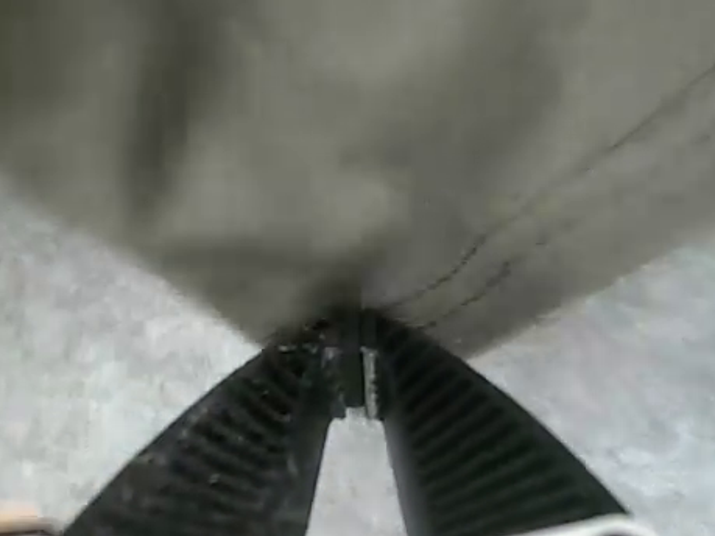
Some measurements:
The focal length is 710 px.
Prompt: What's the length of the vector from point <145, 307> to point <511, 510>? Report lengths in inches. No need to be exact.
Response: 4

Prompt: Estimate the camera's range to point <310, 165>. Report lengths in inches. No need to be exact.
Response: 5

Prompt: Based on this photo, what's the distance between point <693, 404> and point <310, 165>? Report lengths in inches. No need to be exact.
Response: 4

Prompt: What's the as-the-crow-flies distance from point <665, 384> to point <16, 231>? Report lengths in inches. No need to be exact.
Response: 6

